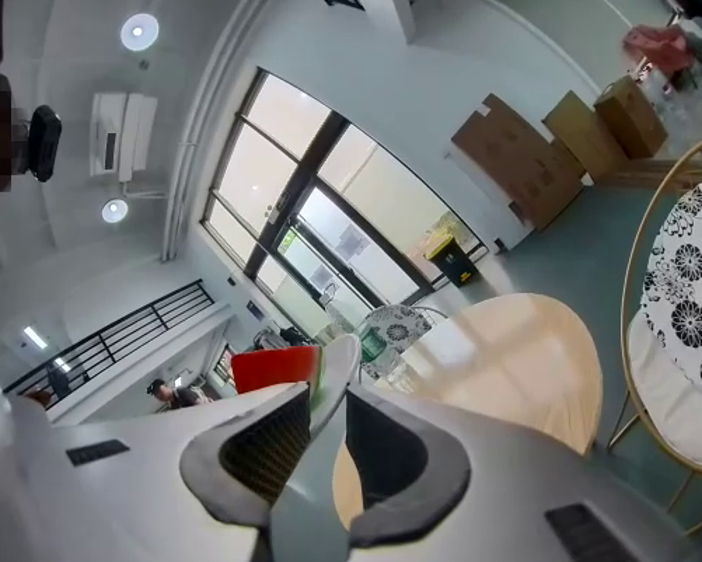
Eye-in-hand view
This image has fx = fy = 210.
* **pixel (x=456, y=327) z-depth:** 0.533 m
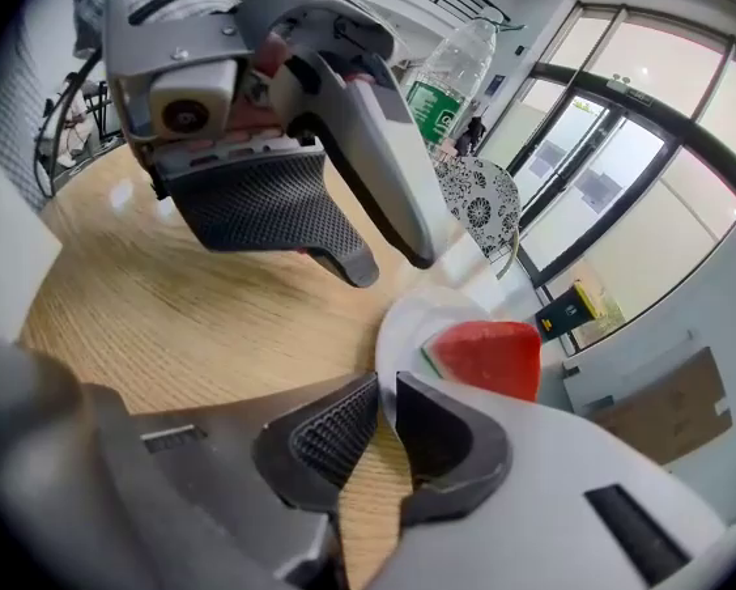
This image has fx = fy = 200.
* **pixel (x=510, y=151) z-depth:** 2.089 m
